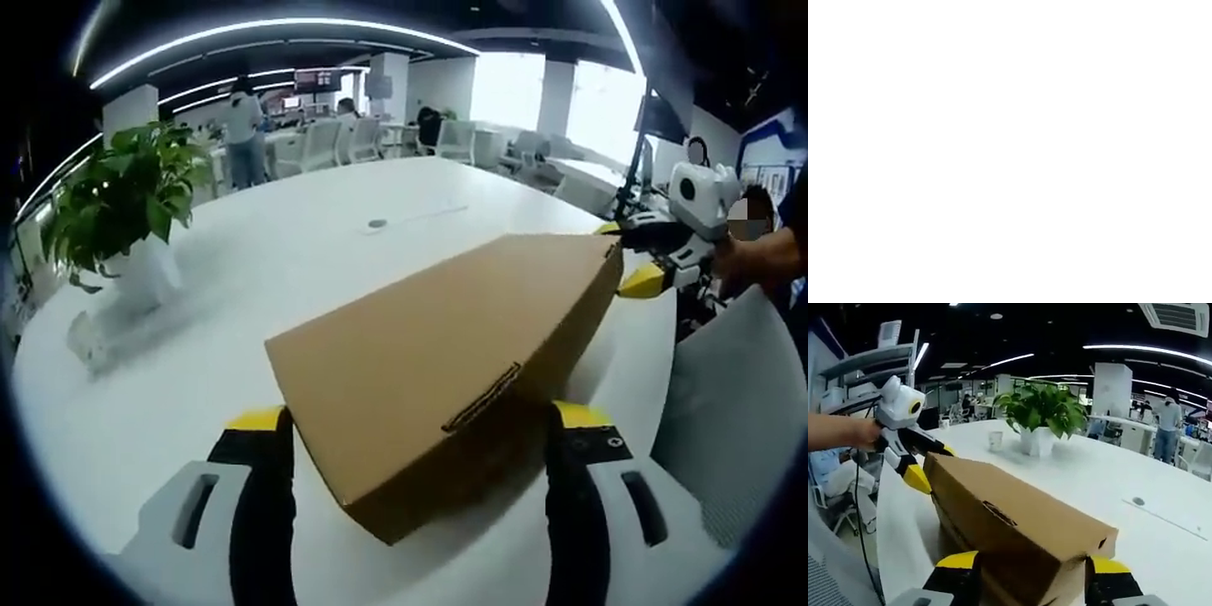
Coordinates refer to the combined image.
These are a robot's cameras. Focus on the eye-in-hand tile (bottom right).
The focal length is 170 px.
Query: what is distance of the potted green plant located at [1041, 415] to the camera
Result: Close to 24.7in.
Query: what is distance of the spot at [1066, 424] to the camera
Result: Close to 25.9in.
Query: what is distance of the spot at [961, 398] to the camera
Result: Close to 245.7in.
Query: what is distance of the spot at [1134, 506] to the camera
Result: Close to 14.0in.
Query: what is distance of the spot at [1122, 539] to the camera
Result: Close to 10.1in.
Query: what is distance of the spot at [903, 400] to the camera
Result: Close to 9.1in.
